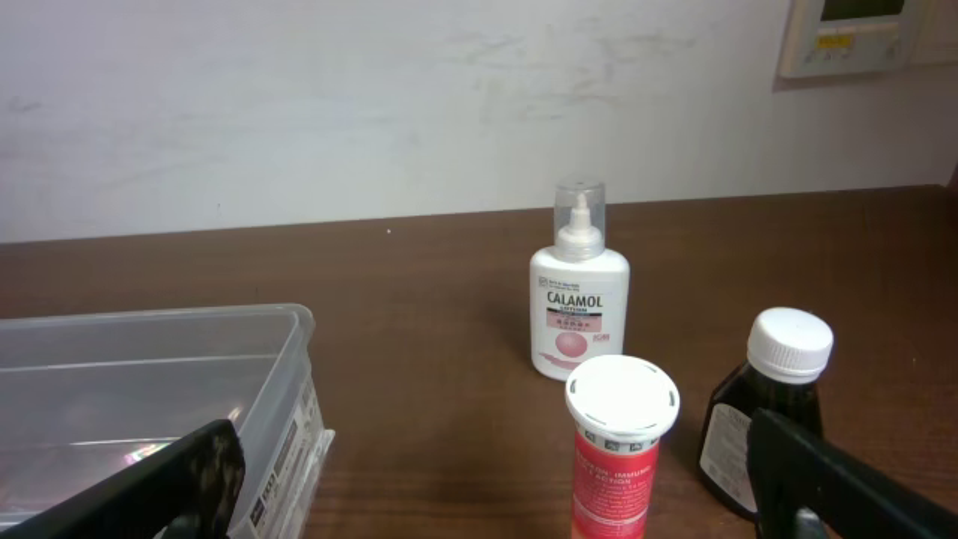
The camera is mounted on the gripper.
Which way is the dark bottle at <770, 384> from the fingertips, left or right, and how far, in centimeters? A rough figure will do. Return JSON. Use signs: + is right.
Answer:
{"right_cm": 13}
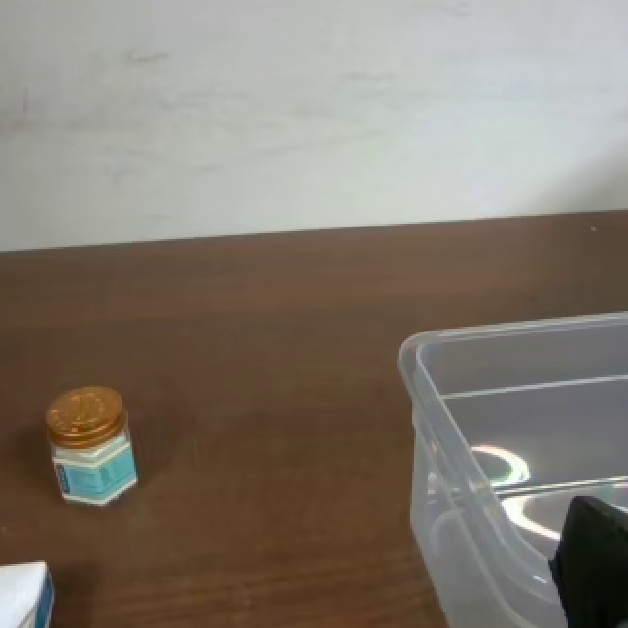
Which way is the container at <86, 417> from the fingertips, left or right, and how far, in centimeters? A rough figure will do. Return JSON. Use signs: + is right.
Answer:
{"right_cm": -8}
